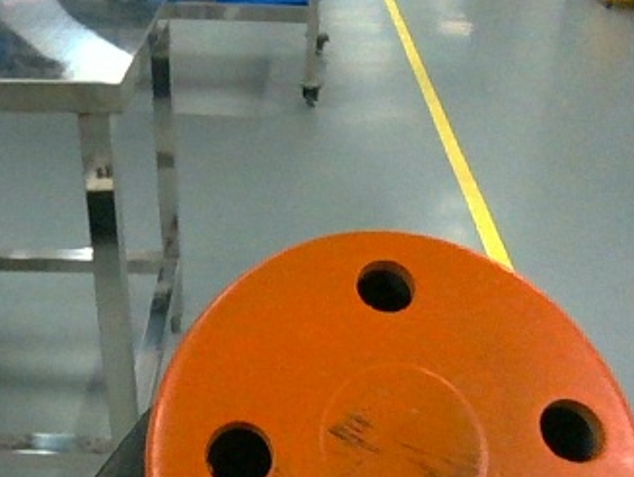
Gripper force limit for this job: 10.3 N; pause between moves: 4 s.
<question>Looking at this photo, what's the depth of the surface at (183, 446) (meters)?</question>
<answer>0.065 m</answer>
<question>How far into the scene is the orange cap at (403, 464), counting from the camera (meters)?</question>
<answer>0.066 m</answer>
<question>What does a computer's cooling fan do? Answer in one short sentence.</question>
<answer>It moves air to carry heat away from the computer's parts.</answer>
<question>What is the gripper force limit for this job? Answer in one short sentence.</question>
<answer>The gripper force limit is 10.3 N.</answer>
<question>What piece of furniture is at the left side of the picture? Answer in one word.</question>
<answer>Table</answer>
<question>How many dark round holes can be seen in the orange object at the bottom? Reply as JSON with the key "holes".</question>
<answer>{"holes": 3}</answer>
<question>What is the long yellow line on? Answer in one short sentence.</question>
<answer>The yellow line is on the grey floor.</answer>
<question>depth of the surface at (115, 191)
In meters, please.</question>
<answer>0.960 m</answer>
